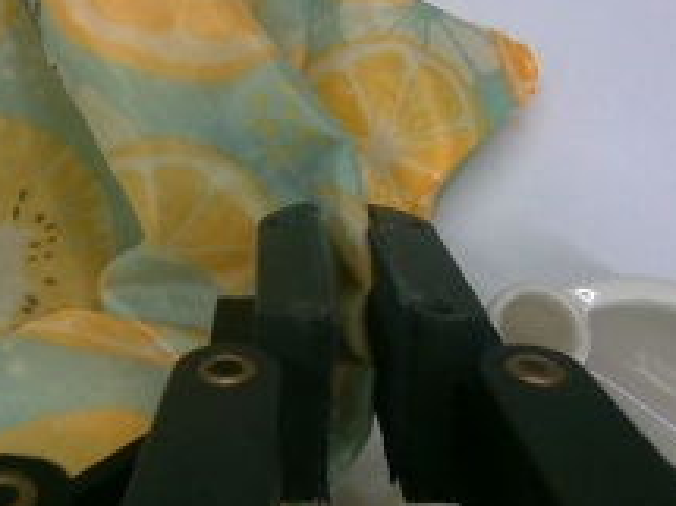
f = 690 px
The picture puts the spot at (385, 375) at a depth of 0.080 meters.
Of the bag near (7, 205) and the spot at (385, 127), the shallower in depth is the bag near (7, 205).
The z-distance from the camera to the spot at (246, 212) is 0.087 meters.
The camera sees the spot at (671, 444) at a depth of 0.135 meters.
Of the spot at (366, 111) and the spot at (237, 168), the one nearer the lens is the spot at (237, 168).
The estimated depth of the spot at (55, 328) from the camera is 0.084 meters.
